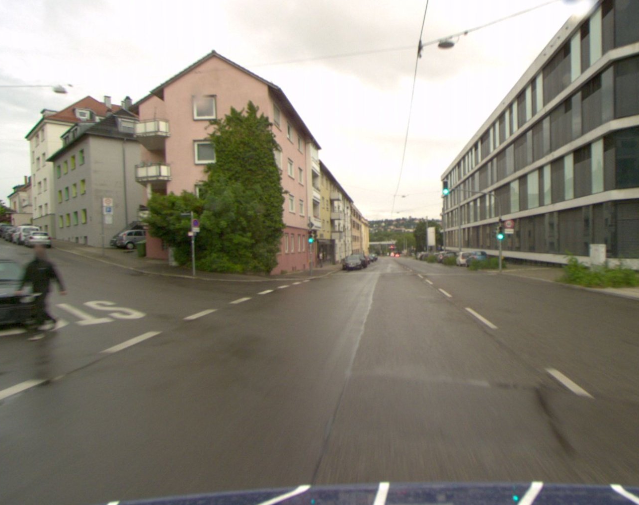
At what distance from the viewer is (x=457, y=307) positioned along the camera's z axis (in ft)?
38.4

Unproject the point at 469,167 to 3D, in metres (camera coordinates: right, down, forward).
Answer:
(21.98, -12.32, 63.12)

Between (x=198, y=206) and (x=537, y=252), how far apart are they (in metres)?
25.4

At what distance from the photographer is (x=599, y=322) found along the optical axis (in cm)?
882

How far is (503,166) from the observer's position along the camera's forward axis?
44.4 metres

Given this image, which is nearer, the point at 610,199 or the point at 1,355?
the point at 1,355

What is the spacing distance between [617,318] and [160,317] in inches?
425

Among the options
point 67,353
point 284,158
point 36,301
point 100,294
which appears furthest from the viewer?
point 284,158

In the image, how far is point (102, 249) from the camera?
1636 inches

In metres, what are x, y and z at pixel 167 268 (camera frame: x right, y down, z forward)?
(-8.59, 0.95, 27.97)

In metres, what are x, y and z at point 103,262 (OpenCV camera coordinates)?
(-13.61, 0.65, 31.59)

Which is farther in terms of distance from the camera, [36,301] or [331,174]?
[331,174]

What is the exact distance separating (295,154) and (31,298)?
97.7 feet

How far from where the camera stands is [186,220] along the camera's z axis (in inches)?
1024

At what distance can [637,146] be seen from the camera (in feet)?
67.6

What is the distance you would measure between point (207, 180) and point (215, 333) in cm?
2220

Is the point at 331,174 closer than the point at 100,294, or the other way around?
the point at 100,294

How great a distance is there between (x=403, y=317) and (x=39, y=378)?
6907 millimetres

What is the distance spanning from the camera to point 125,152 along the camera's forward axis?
149 ft

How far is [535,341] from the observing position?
7.24 metres

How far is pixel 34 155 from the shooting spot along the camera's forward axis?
68.1 meters

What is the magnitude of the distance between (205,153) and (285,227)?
7.00m

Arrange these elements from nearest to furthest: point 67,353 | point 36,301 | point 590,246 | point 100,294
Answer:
point 67,353
point 36,301
point 100,294
point 590,246
